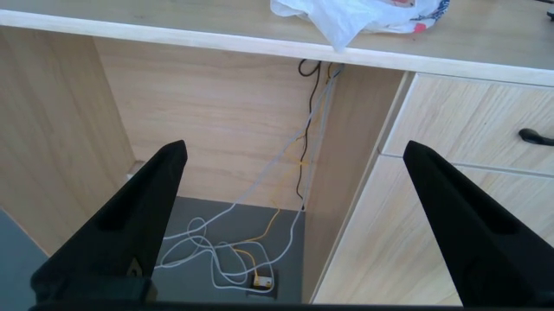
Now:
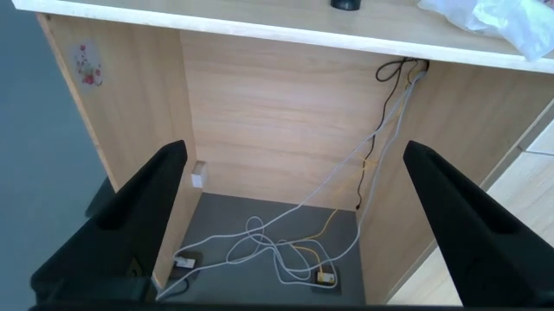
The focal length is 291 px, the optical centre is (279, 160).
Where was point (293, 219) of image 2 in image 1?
[236, 220]
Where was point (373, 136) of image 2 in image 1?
[305, 134]
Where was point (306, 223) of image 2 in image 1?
[250, 224]
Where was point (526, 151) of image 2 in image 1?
[381, 154]
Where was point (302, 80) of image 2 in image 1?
[224, 76]
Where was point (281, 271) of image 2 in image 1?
[217, 275]
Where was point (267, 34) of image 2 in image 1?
[45, 22]
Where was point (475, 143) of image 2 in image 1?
[357, 143]
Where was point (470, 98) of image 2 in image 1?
[359, 94]
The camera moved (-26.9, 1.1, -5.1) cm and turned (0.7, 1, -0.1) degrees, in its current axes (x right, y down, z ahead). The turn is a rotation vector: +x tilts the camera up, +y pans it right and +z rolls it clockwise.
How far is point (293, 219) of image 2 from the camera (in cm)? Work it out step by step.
In image 1: (236, 220)
Lens distortion: small
Without the rotation = (236, 220) rotated by (-0.7, -1, 0.1) degrees = (231, 224)
Shift in x = 231 - 293 = -62 px
Pixels from centre = 231 - 279 = -48 px
Depth = (focal length * move right - pixels from centre * move ahead) / shift = (291 * (-26.9) - (-48) * (-5.1)) / (-62) = (-7827.9 - 244.8) / (-62) = -8072.7 / (-62) = 130.2 cm
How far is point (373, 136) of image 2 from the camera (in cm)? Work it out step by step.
In image 1: (305, 134)
Lens distortion: small
Without the rotation = (305, 134) rotated by (-0.7, -1, 0.1) degrees = (300, 138)
Shift in x = 300 - 373 = -73 px
Pixels from centre = 300 - 279 = 21 px
Depth = (focal length * move right - pixels from centre * move ahead) / shift = (291 * (-26.9) - 21 * (-5.1)) / (-73) = (-7827.9 - (-107.1)) / (-73) = -7720.8 / (-73) = 105.8 cm
